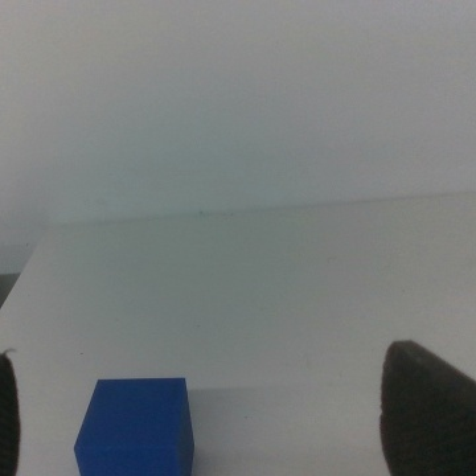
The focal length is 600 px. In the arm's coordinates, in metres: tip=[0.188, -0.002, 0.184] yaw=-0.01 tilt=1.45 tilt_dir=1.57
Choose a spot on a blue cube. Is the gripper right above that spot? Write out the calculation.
Blue cube: pixel (134, 438)
Spot straight below the gripper: below the image
Offset right in the image ≈ -0.036 m
Offset up in the image ≈ 0.125 m
Image right, in the arm's axes = (cos(yaw), sin(yaw)) = (cos(-0.01), sin(-0.01)) = (1.000, -0.010)
Image up, in the arm's axes = (-sin(yaw), cos(yaw)) = (0.010, 1.000)
Move = offset right × image right + offset up × image up = -0.036 × (1.000, -0.010) + 0.125 × (0.010, 1.000) = (-0.035, 0.125) m
Target = tip + move = (0.188, -0.002) + (-0.035, 0.125) = (0.153, 0.123) m
Distance to move = √((-0.035)² + 0.125²) = 0.130 m
Lined up (within 0.02 m)? 0.130 ≥ 0.02, so no
